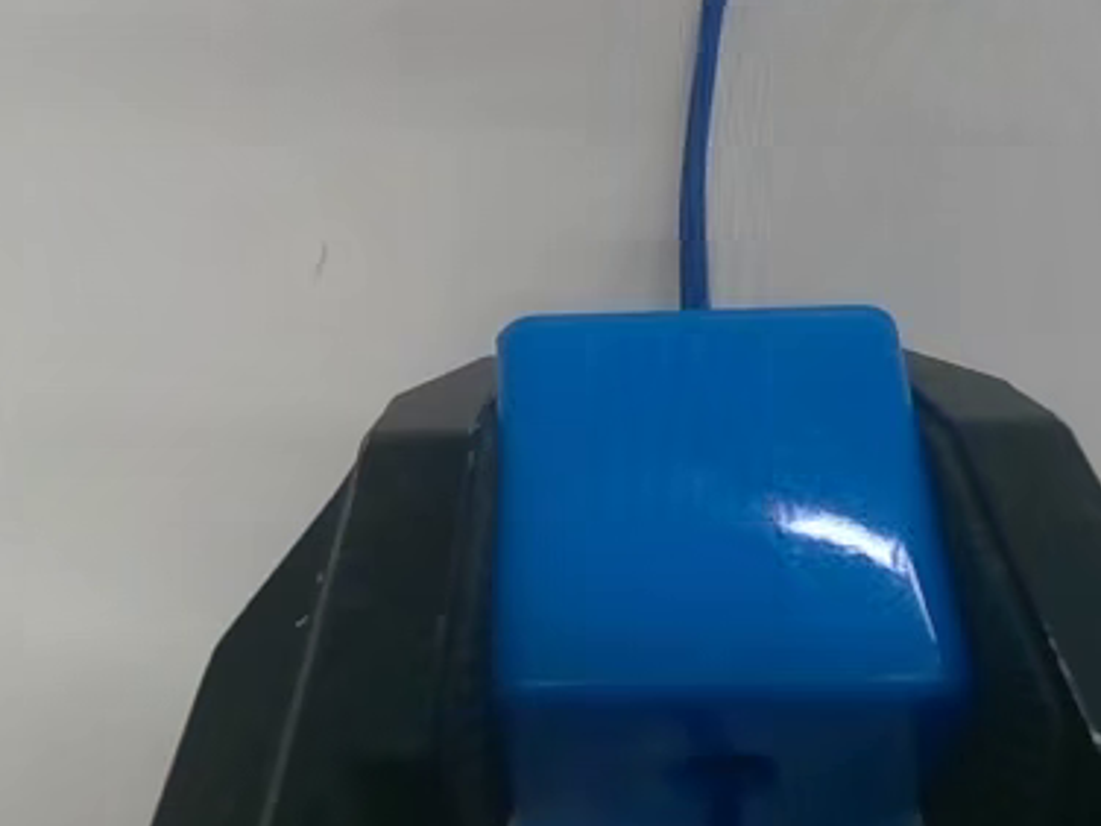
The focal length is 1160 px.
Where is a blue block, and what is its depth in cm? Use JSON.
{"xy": [724, 581], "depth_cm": 7.0}
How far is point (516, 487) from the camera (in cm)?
7.5
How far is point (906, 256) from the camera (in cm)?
12.8
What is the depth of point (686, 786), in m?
0.078
